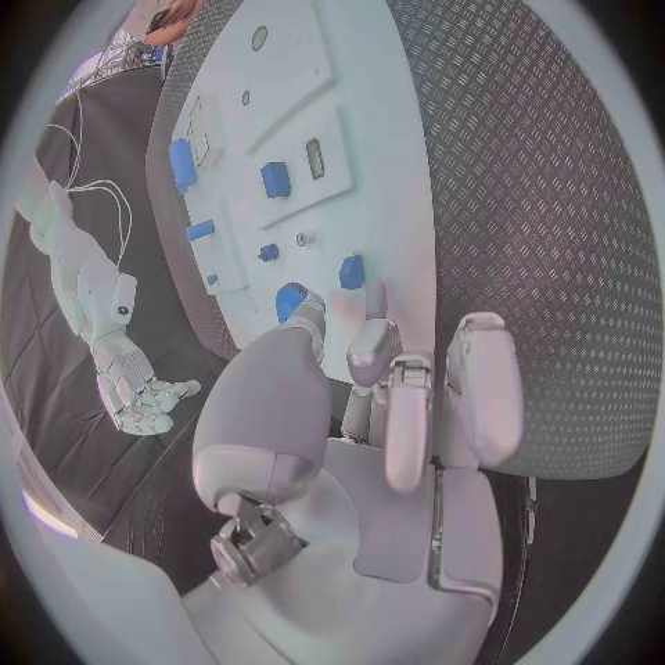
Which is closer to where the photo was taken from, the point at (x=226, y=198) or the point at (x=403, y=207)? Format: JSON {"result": "point at (x=403, y=207)"}
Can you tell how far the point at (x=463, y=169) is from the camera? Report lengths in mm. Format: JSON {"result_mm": 84}
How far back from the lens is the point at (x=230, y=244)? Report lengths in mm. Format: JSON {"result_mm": 218}
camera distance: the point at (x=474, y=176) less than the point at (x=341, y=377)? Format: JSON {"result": true}
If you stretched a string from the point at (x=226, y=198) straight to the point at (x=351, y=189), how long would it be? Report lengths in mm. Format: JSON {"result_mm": 179}
